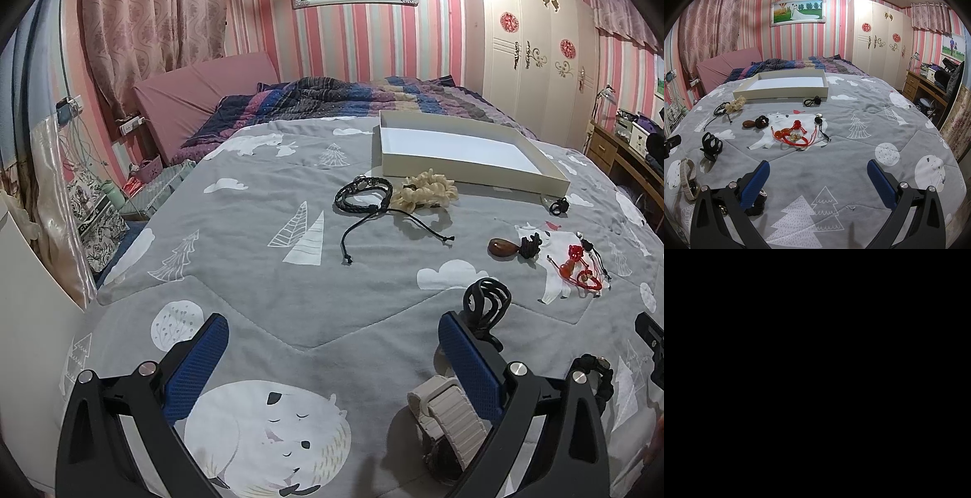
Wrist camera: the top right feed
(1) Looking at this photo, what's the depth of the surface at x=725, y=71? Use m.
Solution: 1.322 meters
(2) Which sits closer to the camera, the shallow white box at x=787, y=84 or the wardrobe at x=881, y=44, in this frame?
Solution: the shallow white box
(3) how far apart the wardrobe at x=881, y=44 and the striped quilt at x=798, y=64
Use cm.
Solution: 182.2 centimeters
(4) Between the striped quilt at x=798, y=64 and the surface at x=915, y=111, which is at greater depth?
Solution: the striped quilt at x=798, y=64
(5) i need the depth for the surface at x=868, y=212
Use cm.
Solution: 11.3 centimeters
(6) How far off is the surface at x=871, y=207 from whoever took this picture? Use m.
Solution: 0.118 meters
